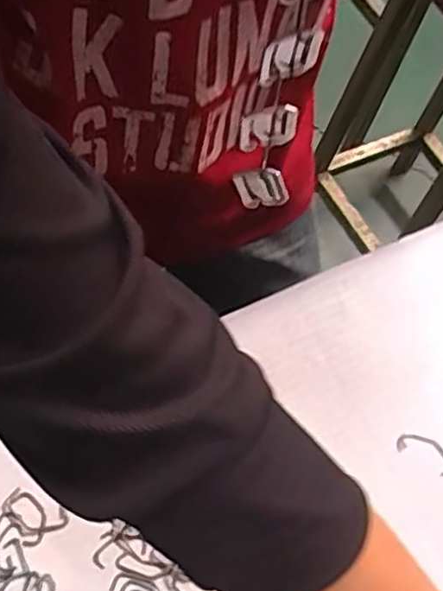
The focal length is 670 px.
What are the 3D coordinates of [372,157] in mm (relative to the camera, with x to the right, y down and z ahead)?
(317, -282, 1516)

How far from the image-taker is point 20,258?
187 mm

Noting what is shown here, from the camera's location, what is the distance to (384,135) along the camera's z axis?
1.436m

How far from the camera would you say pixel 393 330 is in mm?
506

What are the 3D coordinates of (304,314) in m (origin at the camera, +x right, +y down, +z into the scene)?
(0.061, 0.018, 0.511)

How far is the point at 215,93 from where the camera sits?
468 mm

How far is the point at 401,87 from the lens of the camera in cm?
126.3

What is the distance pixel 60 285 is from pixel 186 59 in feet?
0.899

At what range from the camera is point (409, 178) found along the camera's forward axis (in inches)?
63.36

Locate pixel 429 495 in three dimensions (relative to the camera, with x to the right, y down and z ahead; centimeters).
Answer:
(14.0, 13.7, 45.0)

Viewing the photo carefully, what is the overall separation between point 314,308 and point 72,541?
9.63 inches

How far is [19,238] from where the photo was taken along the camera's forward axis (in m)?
0.187

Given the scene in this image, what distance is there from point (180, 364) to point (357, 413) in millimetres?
285

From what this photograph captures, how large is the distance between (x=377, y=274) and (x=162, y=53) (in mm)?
226

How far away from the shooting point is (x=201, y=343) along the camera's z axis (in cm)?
23.1

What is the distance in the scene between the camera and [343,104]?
4.535 ft
